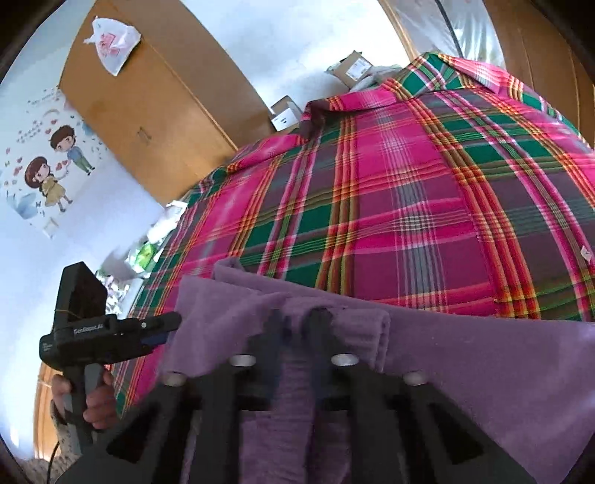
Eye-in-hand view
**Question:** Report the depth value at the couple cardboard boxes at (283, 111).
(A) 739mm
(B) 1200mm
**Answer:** B

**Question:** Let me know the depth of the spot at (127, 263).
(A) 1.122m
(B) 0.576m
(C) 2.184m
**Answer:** A

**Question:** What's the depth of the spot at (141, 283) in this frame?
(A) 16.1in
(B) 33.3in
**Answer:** B

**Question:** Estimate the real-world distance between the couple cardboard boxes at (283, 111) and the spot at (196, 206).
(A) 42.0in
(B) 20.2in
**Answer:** A

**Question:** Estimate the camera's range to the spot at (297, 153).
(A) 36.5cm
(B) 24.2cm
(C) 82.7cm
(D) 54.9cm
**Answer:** A

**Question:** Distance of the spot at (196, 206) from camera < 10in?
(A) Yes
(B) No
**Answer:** B

